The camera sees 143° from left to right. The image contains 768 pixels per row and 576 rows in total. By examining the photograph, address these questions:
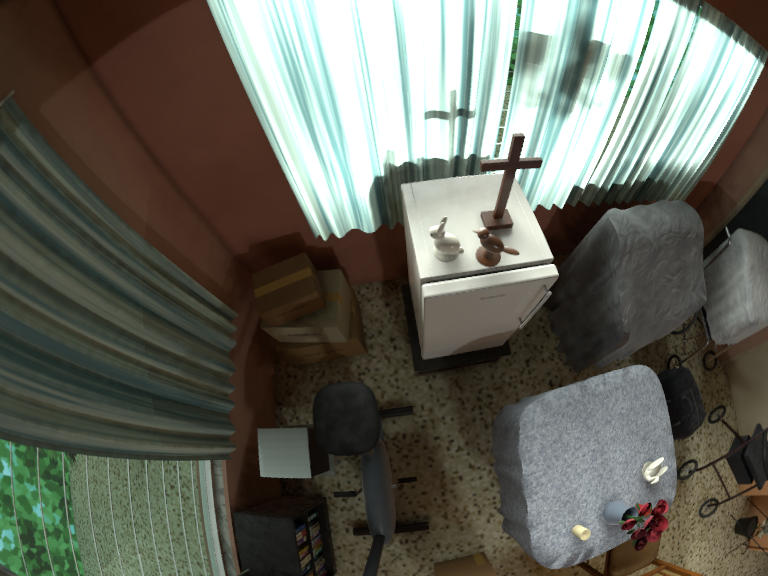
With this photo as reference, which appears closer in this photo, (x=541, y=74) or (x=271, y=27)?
(x=271, y=27)

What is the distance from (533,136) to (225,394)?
1911 mm

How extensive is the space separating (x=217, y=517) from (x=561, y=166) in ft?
8.047

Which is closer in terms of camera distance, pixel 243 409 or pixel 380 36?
pixel 380 36

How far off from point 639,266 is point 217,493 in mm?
2414

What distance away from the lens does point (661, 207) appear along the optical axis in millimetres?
1169

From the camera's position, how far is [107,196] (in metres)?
0.741

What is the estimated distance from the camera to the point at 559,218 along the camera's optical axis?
1759mm

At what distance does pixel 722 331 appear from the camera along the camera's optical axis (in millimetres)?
1098

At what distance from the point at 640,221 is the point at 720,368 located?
2.025m

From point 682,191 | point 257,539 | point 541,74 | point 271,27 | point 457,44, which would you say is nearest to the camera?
point 271,27

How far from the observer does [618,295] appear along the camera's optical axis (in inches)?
47.13

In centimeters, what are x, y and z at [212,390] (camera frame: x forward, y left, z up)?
(124.8, 81.4, -48.6)

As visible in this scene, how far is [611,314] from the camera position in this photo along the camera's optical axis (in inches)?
49.96

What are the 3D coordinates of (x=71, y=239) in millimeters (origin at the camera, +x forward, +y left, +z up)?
(555, 911, 141)

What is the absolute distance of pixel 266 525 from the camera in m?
1.048

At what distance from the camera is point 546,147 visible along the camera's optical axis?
1.194 m

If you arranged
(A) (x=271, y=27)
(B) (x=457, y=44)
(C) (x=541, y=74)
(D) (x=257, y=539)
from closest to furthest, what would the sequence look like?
1. (A) (x=271, y=27)
2. (B) (x=457, y=44)
3. (C) (x=541, y=74)
4. (D) (x=257, y=539)

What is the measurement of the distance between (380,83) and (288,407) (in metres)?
1.920

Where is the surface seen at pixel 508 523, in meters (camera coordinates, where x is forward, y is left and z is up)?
(1.110, -0.610, -1.154)

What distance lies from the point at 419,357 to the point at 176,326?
1.239 metres

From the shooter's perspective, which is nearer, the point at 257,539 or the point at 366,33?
the point at 366,33

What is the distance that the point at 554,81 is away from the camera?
86.2 centimetres
